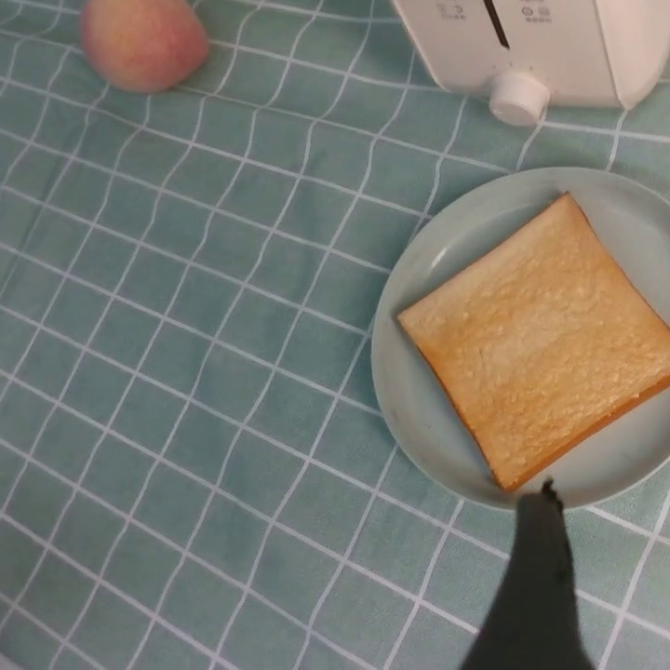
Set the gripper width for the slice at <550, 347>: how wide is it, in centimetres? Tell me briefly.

About 10.9 cm, judging by the image.

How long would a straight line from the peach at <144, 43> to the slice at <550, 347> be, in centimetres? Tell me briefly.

Around 34.7 cm, point to point.

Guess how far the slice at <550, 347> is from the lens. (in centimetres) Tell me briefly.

About 42.4 cm.

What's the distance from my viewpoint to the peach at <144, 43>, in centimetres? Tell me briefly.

Roughly 55.8 cm from the viewpoint.

